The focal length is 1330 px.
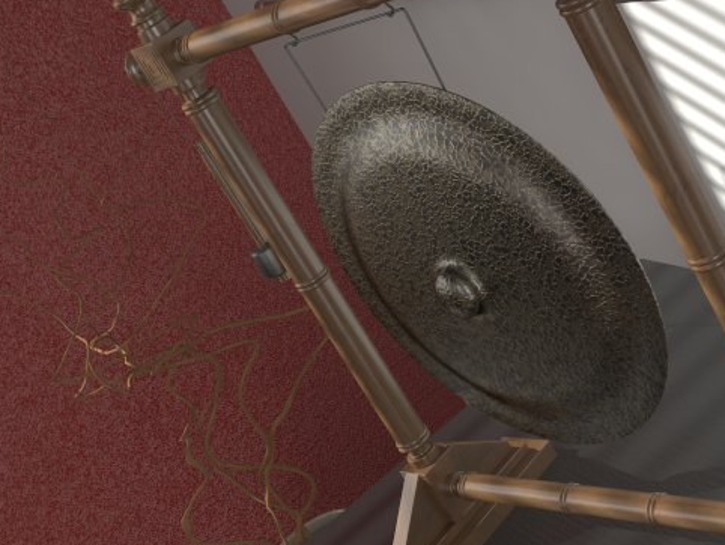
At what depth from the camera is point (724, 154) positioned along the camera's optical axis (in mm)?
1187

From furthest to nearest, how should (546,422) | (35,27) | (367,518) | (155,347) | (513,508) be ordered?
(155,347)
(35,27)
(367,518)
(513,508)
(546,422)

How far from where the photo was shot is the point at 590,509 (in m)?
0.92

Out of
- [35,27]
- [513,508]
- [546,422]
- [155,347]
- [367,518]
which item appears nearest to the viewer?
[546,422]

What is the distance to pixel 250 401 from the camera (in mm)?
2251

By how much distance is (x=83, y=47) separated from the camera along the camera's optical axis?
2074 millimetres

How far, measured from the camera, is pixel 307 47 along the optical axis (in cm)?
195

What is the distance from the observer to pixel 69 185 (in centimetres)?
210

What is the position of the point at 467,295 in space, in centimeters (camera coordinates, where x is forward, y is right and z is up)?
(82, 6, -1)

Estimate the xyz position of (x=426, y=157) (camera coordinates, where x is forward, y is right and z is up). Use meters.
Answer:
(0.79, 0.04, 0.07)

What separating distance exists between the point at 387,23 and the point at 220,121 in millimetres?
741

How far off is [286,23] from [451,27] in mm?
721

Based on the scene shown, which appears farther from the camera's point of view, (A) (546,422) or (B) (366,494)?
(B) (366,494)

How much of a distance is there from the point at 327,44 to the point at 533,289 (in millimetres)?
1137

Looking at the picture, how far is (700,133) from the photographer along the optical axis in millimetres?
1199

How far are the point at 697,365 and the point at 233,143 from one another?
43 centimetres

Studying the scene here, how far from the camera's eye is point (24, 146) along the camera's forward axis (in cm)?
206

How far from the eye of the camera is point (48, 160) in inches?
81.8

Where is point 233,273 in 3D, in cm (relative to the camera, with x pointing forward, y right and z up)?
(221, -21, 0)

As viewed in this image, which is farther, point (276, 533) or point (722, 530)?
point (276, 533)

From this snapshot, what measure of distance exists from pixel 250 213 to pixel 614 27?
40 cm

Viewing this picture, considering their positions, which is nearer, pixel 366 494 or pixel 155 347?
pixel 366 494

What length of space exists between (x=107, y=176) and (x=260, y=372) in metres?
0.41
